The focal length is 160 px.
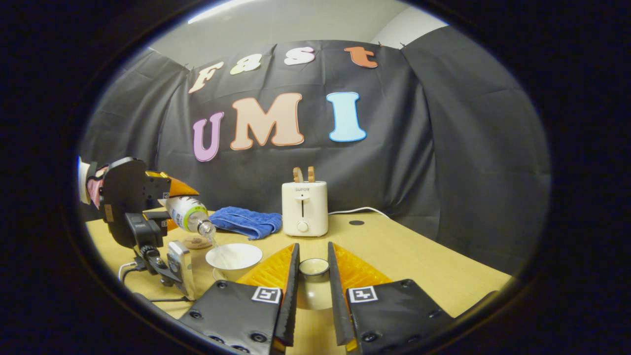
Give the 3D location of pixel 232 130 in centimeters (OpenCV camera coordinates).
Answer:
(-46.6, -31.4, 75.5)

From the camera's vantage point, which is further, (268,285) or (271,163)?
(271,163)

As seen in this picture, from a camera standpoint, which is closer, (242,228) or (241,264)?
(241,264)

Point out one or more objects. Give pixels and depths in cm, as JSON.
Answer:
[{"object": "lid", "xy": [313, 283], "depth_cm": 10.3}, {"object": "worktop", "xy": [419, 256], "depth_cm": 24.7}]

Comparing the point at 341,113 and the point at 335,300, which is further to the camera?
the point at 341,113

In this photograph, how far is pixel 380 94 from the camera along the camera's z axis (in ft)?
2.259

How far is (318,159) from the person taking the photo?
751 mm

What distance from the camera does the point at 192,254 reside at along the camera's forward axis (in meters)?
0.245

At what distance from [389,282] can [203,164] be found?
3.424ft

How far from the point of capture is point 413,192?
2.174 ft

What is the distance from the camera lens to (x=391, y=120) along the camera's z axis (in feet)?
2.170

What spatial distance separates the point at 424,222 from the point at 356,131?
24.40 inches

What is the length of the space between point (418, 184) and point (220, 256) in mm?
801

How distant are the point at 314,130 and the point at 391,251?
66.0 cm

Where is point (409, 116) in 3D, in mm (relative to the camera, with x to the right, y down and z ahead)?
(483, -375, 653)

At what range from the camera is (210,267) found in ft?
0.695

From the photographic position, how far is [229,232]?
1.433 feet

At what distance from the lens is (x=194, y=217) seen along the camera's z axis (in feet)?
0.651
